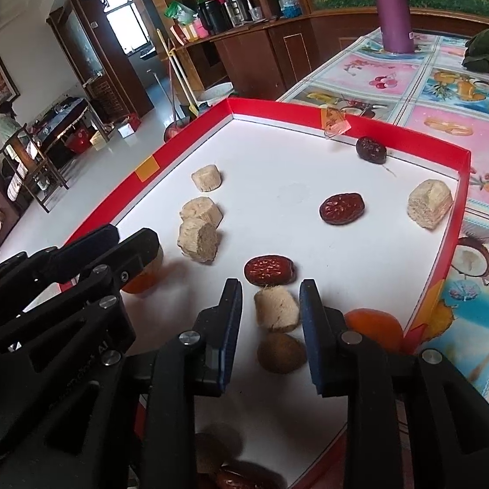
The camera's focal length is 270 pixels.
Would pulling the date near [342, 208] to the right bring it closer to the centre of the photo? -> no
Stitching this image onto the right end of a panorama, would the purple bottle near [388, 11] sit nearer the stitch line than the far edge? -> no
